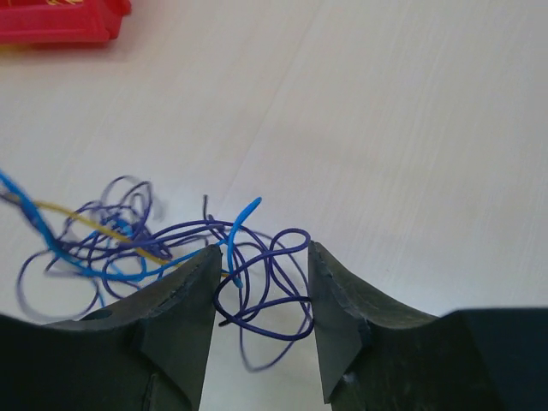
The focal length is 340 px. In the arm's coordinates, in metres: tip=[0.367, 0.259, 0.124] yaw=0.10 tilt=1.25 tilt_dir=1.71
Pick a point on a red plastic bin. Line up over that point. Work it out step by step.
Red plastic bin: pixel (27, 20)
Going straight down, the gripper lands at: (285, 283)
Offset right in the image ≈ -0.214 m
Offset up in the image ≈ 0.220 m
Image right, in the arm's axes = (cos(yaw), sin(yaw)) = (cos(0.10), sin(0.10)) = (0.995, 0.100)
Image up, in the arm's axes = (-sin(yaw), cos(yaw)) = (-0.100, 0.995)
Move = offset right × image right + offset up × image up = -0.214 × (0.995, 0.100) + 0.220 × (-0.100, 0.995) = (-0.235, 0.198) m
Goal = tip + move = (0.367, 0.259) + (-0.235, 0.198) = (0.132, 0.457) m
Distance to move = √((-0.235)² + 0.198²) = 0.307 m
Already lined up (within 0.02 m)? 0.307 ≥ 0.02, so no
